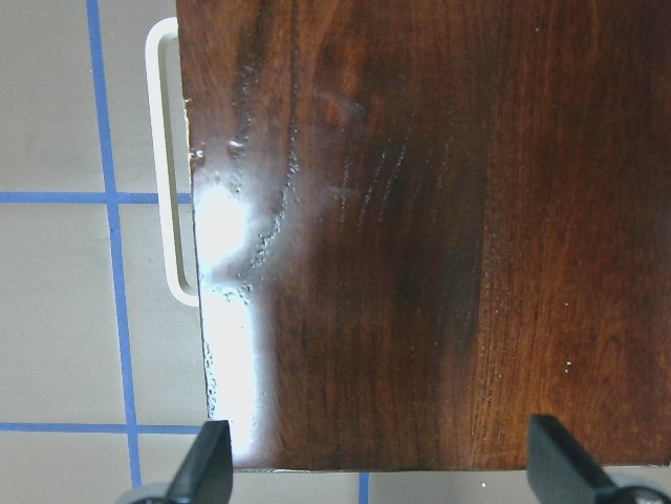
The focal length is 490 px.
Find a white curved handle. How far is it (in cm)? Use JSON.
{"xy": [164, 30], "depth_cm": 27.0}
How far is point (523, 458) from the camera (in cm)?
27.1
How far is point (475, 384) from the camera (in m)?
0.26
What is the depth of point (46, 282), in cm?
47.2
